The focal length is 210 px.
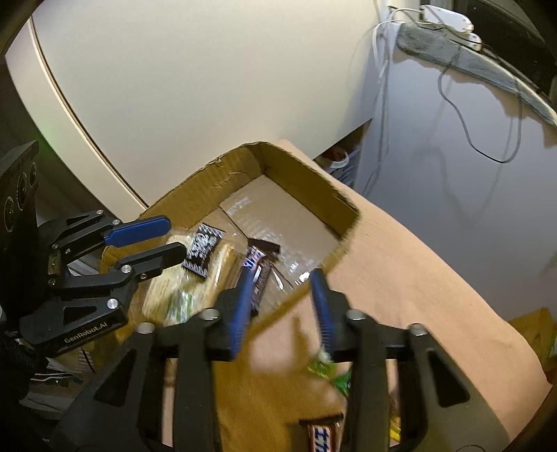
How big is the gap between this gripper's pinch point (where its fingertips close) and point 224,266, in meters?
0.084

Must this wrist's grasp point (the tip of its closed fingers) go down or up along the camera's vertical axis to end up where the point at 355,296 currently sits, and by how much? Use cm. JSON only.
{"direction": "down", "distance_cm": 3.9}

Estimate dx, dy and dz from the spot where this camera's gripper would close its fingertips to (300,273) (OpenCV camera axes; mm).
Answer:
(20, 17, 82)

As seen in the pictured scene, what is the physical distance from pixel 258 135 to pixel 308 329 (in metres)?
0.293

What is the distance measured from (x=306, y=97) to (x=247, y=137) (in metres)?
0.140

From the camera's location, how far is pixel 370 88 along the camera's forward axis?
17.93 inches

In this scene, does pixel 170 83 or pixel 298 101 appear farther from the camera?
pixel 298 101

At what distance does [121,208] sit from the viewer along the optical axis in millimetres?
227

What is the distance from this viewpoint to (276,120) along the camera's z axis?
339mm

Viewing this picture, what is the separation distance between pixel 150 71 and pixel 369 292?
0.330 m

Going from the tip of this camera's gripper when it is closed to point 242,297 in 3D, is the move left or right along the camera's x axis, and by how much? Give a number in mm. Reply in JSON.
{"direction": "left", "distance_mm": 18}

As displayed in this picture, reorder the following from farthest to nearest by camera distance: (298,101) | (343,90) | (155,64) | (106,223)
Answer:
(343,90), (298,101), (155,64), (106,223)

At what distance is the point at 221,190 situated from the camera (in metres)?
0.265

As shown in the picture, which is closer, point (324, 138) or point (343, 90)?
point (343, 90)

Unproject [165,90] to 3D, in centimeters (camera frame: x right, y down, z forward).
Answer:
(-13.0, -14.9, 18.7)

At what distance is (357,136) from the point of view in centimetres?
63.8

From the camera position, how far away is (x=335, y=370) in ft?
0.518

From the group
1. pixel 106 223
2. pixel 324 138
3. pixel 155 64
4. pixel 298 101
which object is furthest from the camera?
pixel 324 138

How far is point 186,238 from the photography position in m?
0.202

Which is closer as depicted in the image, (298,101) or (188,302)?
(188,302)

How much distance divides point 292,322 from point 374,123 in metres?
0.618

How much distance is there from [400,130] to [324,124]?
0.267m

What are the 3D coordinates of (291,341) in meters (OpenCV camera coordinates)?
(0.011, 0.115, 0.181)

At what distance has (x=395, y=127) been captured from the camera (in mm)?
517

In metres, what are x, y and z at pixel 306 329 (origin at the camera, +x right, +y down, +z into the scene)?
(0.025, 0.104, 0.185)

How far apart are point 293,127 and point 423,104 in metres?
0.361

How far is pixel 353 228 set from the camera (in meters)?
0.168
